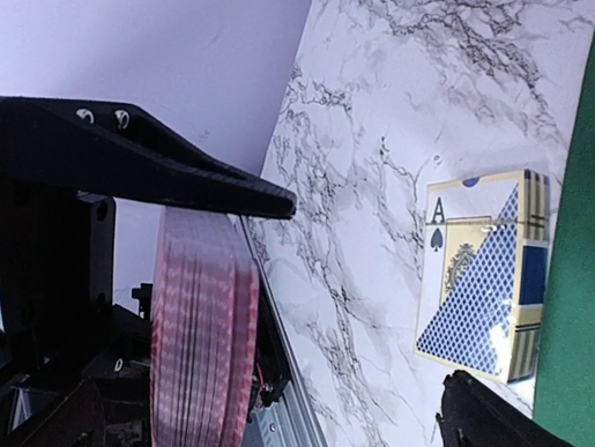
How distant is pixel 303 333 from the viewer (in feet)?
1.212

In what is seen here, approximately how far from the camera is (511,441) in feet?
0.214

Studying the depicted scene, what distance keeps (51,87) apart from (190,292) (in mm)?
520

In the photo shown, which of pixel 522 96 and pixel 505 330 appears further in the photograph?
pixel 522 96

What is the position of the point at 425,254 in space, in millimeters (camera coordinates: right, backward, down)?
(67, -201, 17)

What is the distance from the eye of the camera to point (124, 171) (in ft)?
0.292

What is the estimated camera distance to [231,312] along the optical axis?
0.226 feet

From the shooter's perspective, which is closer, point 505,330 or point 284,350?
point 505,330

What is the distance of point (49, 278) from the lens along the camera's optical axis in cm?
11.5

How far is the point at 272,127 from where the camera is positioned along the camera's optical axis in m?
0.567

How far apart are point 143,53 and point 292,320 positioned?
37.8 cm

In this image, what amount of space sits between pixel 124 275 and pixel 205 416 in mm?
618

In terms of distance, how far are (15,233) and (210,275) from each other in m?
0.070

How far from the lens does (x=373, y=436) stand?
24.5 centimetres

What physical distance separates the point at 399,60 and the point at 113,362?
0.864 ft

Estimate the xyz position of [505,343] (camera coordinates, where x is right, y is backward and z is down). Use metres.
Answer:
(0.087, -0.146, 0.051)

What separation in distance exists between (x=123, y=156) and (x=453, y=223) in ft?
0.503

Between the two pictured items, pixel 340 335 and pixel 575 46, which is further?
pixel 340 335

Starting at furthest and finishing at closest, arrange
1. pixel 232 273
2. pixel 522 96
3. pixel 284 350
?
pixel 284 350 → pixel 522 96 → pixel 232 273

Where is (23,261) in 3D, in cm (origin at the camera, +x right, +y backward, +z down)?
(-8.2, -10.0, 1.3)

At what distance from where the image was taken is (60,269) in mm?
122

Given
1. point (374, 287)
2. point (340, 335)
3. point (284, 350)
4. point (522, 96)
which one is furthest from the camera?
point (284, 350)

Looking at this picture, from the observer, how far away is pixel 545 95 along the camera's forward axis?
0.514ft
